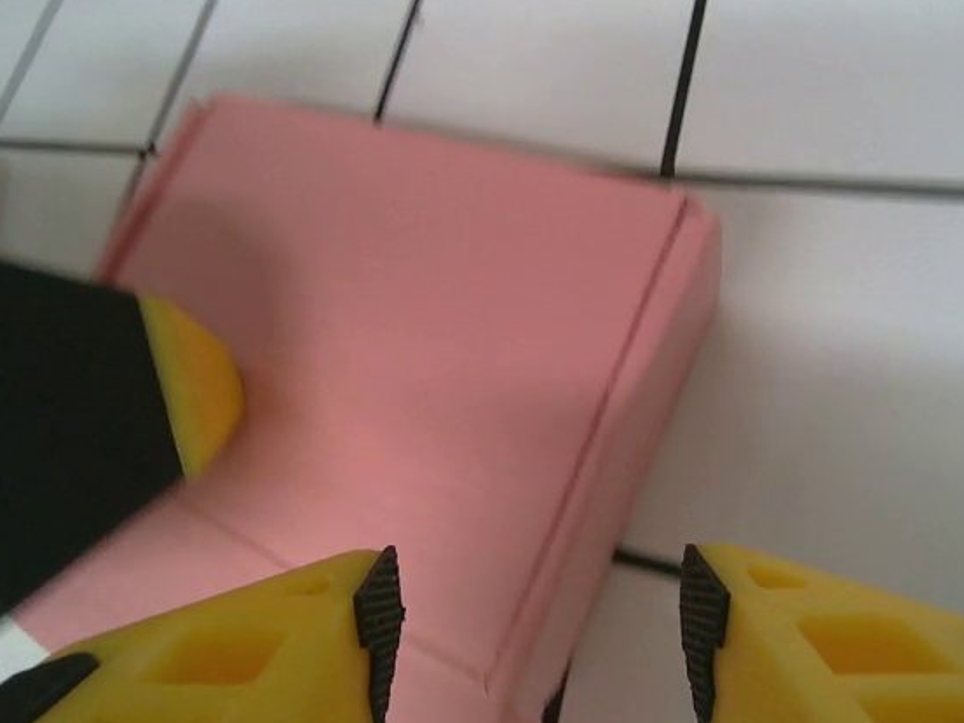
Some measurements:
1. Report the horizontal and vertical correction that brings the gripper in line with the pink paper box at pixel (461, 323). In cm, please. Return JSON. Count right and up as positive.
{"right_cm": -1.6, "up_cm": 0.8}
2. The pink paper box — how far ahead of the fingertips along the approach axis? In cm, please. Return JSON.
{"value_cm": 6.5}
